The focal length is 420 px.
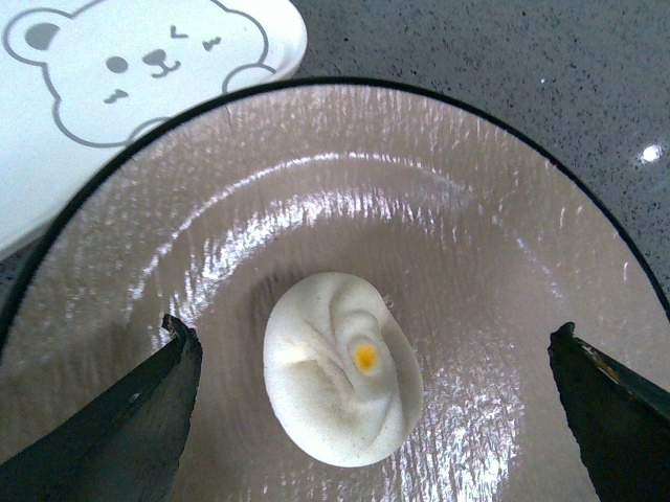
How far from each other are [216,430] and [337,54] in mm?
178

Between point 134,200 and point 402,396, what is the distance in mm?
101

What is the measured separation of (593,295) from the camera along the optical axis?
158 millimetres

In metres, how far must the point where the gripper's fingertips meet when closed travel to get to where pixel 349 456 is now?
0.036

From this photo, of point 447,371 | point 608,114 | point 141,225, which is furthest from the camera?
point 608,114

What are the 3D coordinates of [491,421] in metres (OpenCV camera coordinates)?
(0.055, 0.057, 0.145)

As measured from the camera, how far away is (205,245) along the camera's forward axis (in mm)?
138

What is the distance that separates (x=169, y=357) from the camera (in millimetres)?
86

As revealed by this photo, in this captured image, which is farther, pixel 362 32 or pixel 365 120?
pixel 362 32

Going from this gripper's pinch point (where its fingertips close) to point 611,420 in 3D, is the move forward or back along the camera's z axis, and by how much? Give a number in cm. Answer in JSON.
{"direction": "back", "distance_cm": 2.2}

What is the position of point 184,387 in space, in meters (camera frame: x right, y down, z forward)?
(-0.032, 0.028, 0.089)

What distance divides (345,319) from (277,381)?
0.088ft

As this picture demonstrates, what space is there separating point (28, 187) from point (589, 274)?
0.726ft

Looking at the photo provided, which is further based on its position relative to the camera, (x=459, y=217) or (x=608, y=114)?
(x=608, y=114)

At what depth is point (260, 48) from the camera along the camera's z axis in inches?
8.10

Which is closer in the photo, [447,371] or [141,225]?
[141,225]

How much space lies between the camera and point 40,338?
0.352 feet

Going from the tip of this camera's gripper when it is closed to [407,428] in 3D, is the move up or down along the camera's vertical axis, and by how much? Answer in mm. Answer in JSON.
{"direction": "down", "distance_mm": 30}

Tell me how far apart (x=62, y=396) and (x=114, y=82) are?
150mm

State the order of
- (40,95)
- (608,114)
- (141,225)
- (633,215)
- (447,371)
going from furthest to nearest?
(608,114), (633,215), (40,95), (447,371), (141,225)

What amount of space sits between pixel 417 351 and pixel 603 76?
215 millimetres

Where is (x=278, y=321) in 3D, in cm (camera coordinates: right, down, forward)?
(-1.7, 2.0, 12.7)

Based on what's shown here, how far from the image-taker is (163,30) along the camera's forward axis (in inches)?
8.08

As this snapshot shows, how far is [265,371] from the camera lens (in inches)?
4.86

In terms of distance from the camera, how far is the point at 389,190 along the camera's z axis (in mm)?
162

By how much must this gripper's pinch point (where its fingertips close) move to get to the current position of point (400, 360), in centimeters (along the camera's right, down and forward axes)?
(1.2, 1.1, 3.1)

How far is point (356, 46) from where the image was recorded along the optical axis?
21.3 cm
